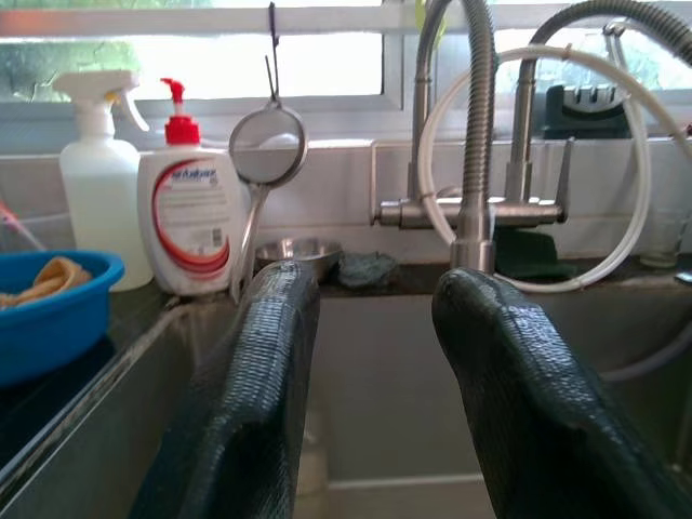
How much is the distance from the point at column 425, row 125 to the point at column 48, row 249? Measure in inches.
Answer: Roughly 14.7 in.
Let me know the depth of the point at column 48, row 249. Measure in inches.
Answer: Maybe 16.6 in.
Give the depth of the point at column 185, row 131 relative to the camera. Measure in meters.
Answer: About 0.384 m.
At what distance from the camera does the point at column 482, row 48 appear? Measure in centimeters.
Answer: Roughly 24.4 cm.
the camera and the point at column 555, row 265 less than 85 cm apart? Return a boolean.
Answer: True
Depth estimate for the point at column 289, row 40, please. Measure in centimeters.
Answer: About 43.8 cm.
